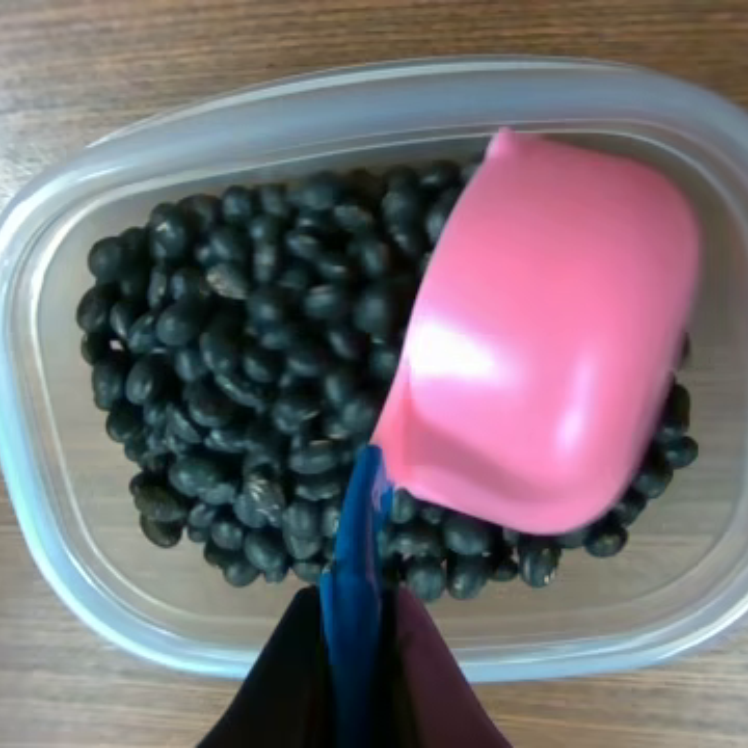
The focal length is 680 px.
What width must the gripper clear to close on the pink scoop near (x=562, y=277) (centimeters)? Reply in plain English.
From the image, the width of the pink scoop near (x=562, y=277) is estimated at 4.4 centimeters.
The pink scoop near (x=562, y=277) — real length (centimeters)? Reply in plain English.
Taking its longest dimension, the pink scoop near (x=562, y=277) measures about 6.6 centimeters.
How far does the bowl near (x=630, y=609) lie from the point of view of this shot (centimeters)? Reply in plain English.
From the lens, the bowl near (x=630, y=609) is about 13.9 centimeters away.
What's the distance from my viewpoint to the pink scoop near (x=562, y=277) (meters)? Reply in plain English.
The distance from the camera to the pink scoop near (x=562, y=277) is 0.109 meters.
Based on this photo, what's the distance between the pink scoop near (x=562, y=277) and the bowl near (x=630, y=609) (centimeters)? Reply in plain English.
Going straight from the pink scoop near (x=562, y=277) to the bowl near (x=630, y=609) covers 7.5 centimeters.
